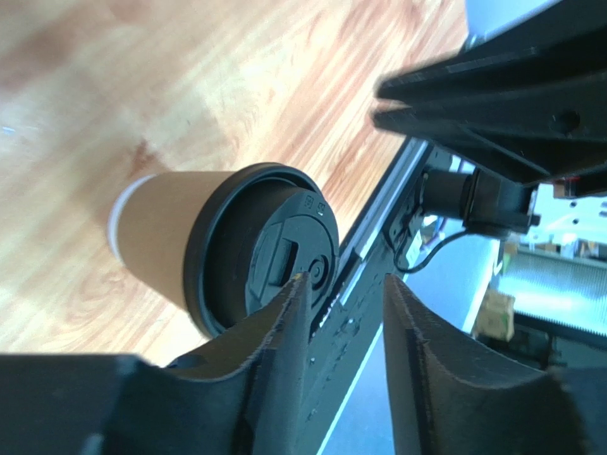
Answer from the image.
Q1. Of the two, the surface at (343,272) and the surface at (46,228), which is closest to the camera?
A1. surface at (46,228)

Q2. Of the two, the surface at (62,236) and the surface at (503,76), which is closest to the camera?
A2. surface at (503,76)

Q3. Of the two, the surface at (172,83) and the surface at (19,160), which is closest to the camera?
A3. surface at (19,160)

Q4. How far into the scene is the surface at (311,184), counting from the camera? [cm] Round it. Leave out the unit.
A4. 21

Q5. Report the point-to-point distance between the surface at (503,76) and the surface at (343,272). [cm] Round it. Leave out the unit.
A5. 31

